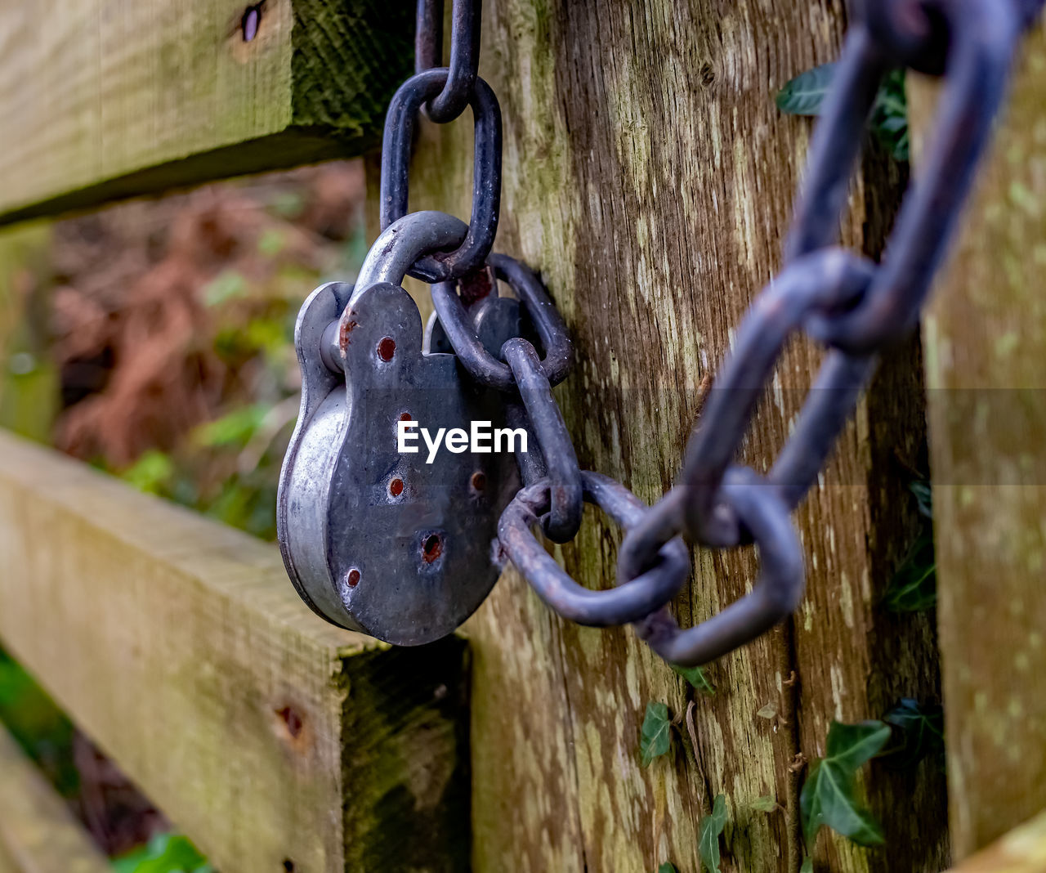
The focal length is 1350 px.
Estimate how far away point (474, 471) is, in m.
0.367
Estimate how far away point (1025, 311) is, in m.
0.292
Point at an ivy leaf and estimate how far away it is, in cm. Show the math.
Position in the image: (839, 784)
Edges: (811, 846), (858, 723)
Apparent span = √((858 − 811)² + (846 − 723)²) = 132 px
Physical span ≈ 3.2 cm
Depth = focal length × physical span ÷ apparent span = 1350 × 3.2 ÷ 132 = 32.7 cm
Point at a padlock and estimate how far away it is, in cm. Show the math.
Position in the image: (359, 470)
Edges: (391, 225), (393, 642)
Apparent span = √((393 − 391)² + (642 − 225)²) = 417 px
Physical span ≈ 10.9 cm
Depth = focal length × physical span ÷ apparent span = 1350 × 10.9 ÷ 417 = 35.3 cm
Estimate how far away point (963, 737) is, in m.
0.302
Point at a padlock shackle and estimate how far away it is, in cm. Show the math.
Position in the image: (407, 247)
Edges: (350, 299), (458, 217)
Apparent span = √((458 − 350)² + (299 − 217)²) = 136 px
Physical span ≈ 3.5 cm
Depth = focal length × physical span ÷ apparent span = 1350 × 3.5 ÷ 136 = 34.7 cm
